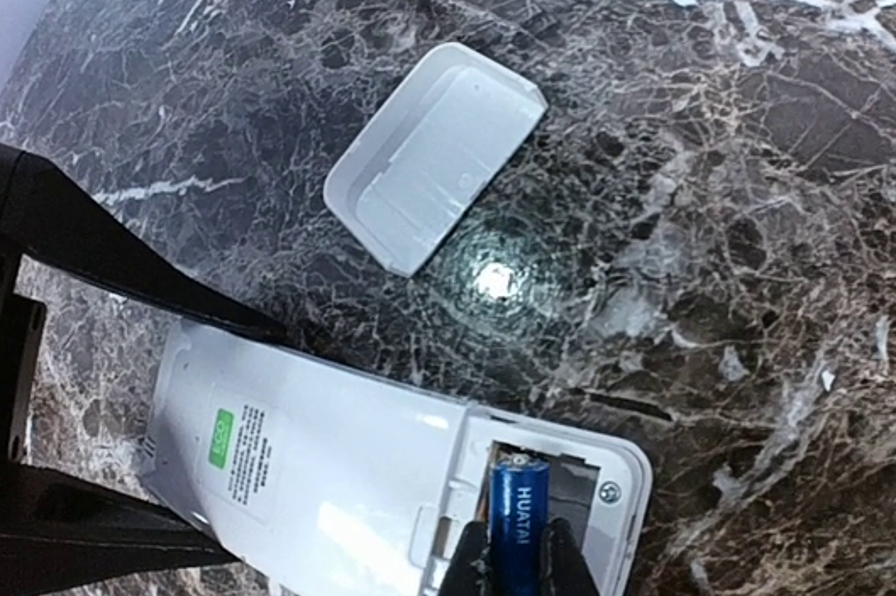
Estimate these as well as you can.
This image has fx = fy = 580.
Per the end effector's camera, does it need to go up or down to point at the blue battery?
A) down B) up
B)
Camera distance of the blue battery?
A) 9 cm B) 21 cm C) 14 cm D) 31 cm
A)
